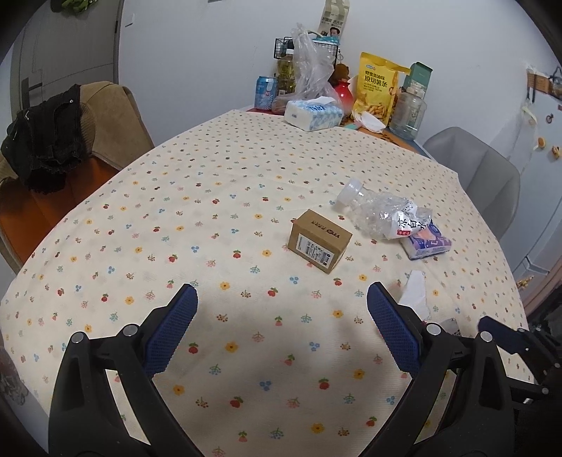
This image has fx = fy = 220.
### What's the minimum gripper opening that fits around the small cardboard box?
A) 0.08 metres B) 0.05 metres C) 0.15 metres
B

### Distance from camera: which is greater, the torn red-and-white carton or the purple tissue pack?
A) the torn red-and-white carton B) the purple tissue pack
B

